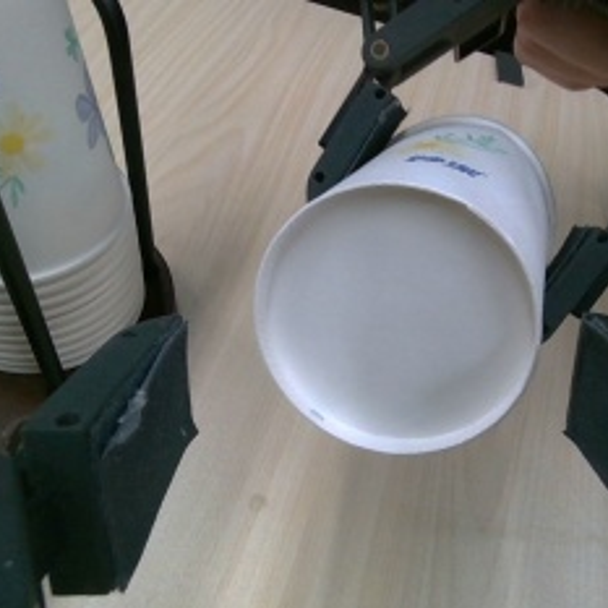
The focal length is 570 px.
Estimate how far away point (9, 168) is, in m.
0.143
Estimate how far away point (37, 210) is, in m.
0.155
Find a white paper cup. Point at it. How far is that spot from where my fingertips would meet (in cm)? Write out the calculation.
Where the fingertips would meet: at (374, 351), depth: about 11.4 cm
White paper cup: at (400, 280), depth: about 10.3 cm
Ahead = object depth - fingertip depth = 10.3 - 11.4 = -1.1 cm
Right of the fingertips: about 0.4 cm
Down from the fingertips: about -1.3 cm
Straight-line distance = sqrt(ahead^2 + right^2 + down^2) = sqrt((-1.1)^2 + 0.4^2 + (-1.3)^2) = 1.7 cm
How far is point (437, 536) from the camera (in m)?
0.205
